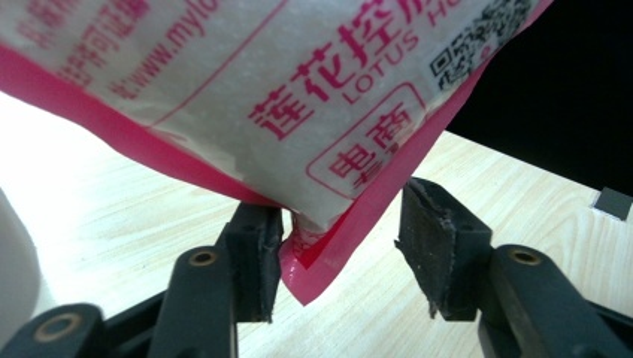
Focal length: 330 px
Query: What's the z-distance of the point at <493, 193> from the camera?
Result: 258 mm
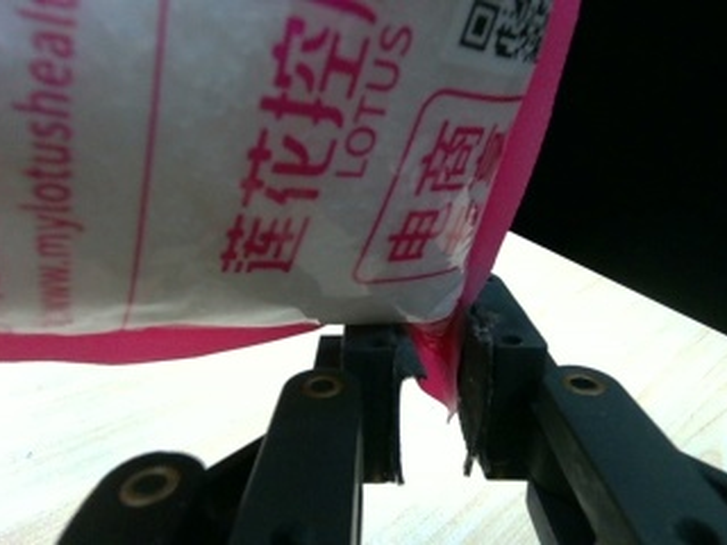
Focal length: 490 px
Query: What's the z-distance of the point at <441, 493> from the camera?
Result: 164 mm
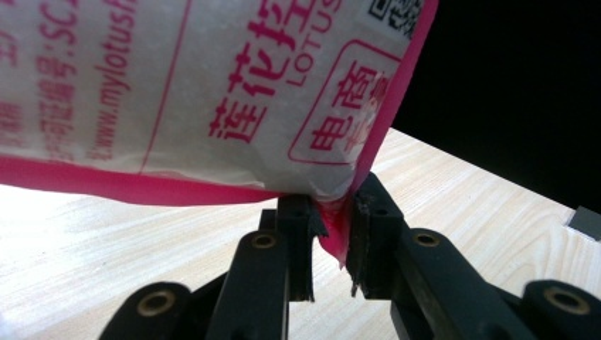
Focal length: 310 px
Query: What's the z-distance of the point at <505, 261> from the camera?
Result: 195 mm
